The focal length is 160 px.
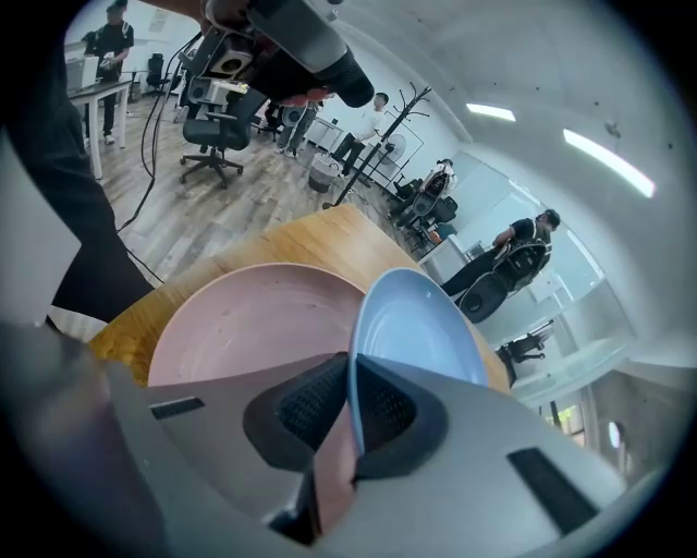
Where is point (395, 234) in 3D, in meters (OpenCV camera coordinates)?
(0.831, -0.770, 2.909)

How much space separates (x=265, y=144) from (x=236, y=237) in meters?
2.408

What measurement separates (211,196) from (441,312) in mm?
1713

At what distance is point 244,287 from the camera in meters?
0.142

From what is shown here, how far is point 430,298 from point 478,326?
9.525ft

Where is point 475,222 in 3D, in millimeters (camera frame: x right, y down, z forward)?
(2429, -1051, 2672)

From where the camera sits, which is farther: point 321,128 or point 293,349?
point 321,128

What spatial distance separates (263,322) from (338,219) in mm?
299

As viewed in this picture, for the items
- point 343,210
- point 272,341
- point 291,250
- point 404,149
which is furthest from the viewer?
point 404,149

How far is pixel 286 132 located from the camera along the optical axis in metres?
2.167

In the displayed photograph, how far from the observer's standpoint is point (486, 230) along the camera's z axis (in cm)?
246.4

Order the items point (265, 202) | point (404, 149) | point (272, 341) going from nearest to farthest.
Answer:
point (272, 341) < point (265, 202) < point (404, 149)

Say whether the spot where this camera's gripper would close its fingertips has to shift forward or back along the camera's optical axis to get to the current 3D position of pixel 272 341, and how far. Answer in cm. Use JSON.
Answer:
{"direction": "forward", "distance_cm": 4.6}

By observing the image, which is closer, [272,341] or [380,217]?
[272,341]

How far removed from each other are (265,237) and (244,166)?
7.013ft

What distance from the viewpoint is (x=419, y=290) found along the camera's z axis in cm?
19.6

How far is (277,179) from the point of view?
1.759 metres

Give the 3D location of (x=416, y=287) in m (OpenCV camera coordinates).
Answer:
(0.080, 0.013, 0.192)

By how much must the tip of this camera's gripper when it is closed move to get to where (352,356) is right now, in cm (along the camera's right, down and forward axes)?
(0.8, 0.0, -0.4)

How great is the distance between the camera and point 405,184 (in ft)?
13.560

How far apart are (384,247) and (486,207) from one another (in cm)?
352.3

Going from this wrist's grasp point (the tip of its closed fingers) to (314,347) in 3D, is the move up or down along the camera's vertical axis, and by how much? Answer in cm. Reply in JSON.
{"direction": "down", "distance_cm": 2.5}

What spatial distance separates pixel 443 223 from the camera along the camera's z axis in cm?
285.9

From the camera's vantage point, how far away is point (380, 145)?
1.439 metres

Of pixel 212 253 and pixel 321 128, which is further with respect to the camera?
pixel 321 128

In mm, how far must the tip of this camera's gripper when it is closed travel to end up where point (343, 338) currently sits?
95

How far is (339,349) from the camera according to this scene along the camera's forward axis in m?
0.188
